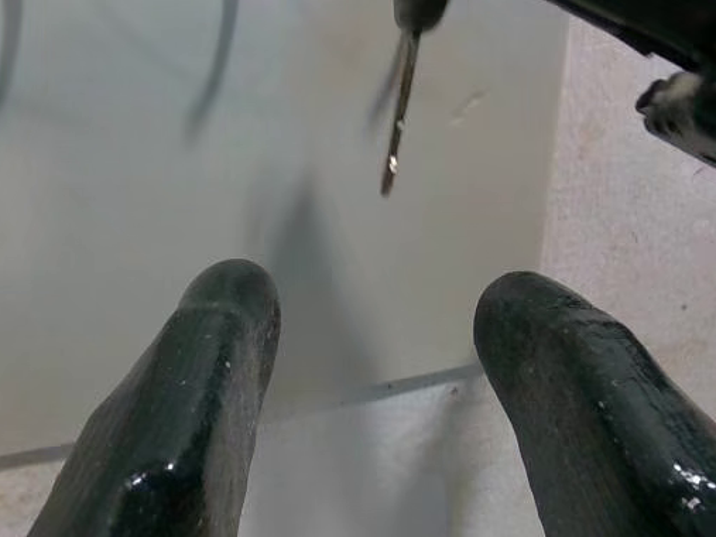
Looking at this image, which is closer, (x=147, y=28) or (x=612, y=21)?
(x=612, y=21)

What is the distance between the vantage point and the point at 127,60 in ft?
0.538

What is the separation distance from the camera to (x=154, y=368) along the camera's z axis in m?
0.067

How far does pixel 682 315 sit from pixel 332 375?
188 millimetres

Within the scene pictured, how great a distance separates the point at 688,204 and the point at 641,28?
175mm

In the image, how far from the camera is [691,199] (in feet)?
0.889

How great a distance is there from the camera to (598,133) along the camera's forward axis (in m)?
0.236

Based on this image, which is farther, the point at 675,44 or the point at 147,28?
the point at 147,28

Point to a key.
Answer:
[406,61]

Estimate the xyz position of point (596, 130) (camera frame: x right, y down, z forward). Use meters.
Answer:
(0.097, -0.056, 0.236)

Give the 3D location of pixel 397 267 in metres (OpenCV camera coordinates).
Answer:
(0.015, 0.000, 0.225)

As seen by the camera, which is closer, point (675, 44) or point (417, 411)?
point (675, 44)

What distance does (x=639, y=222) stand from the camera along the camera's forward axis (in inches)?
10.44

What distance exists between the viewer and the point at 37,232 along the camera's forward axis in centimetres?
17.4

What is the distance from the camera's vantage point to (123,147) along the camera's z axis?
0.173 m

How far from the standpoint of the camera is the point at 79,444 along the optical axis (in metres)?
0.063

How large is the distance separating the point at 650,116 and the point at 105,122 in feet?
0.494

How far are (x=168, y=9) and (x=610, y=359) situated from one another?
0.152 metres
